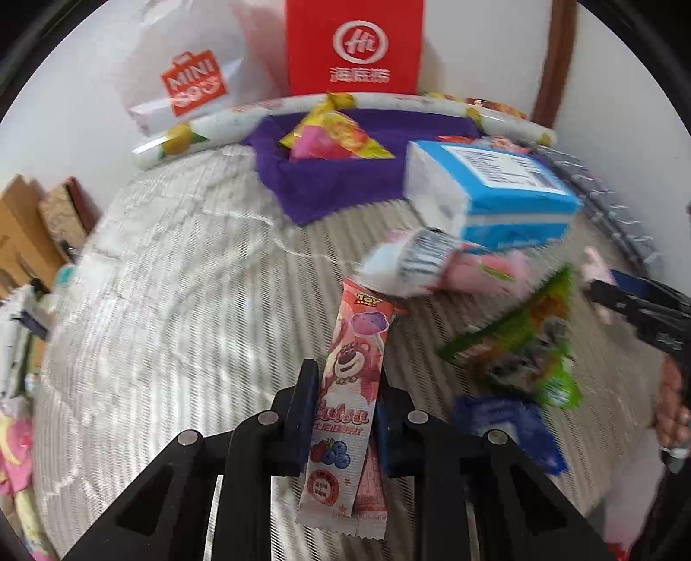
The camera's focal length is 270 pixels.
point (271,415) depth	74 mm
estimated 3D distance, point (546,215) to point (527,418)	167 mm
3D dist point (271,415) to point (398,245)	107 mm
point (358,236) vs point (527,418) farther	point (358,236)
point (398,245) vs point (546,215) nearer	point (398,245)
